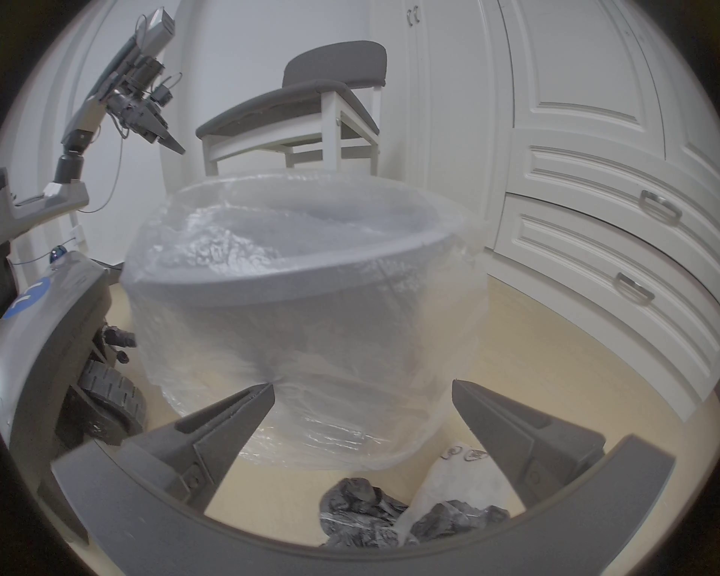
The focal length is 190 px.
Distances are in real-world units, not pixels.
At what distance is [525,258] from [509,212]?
0.140 meters

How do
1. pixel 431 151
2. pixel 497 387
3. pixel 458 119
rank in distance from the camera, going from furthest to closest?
pixel 431 151
pixel 458 119
pixel 497 387

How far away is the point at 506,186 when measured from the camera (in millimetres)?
425

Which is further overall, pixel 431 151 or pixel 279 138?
pixel 431 151

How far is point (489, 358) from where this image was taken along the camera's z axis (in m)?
0.298

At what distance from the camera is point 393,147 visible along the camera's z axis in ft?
2.620

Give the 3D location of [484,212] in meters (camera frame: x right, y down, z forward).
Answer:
(0.391, -0.237, 0.520)

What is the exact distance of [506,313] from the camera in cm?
40.3

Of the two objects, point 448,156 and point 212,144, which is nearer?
point 212,144

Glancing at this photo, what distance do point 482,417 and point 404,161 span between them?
37.80 inches

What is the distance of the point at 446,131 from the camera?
529mm

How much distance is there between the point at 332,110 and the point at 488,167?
47.9 cm

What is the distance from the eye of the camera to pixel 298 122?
0.884 feet

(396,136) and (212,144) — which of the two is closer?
(212,144)

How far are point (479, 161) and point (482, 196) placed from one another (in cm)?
11.2

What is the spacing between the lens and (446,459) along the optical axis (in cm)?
14.2

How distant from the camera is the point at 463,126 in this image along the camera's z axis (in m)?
0.465

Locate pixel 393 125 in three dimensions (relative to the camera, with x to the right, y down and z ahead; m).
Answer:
(0.158, -0.772, 0.746)

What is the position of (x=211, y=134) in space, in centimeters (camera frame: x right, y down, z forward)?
(-35.3, -36.7, 31.1)

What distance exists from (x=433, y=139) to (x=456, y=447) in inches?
34.00

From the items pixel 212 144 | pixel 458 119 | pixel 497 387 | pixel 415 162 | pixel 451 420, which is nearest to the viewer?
pixel 451 420

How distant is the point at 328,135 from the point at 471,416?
38.4 centimetres

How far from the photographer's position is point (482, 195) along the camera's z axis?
19.97 inches
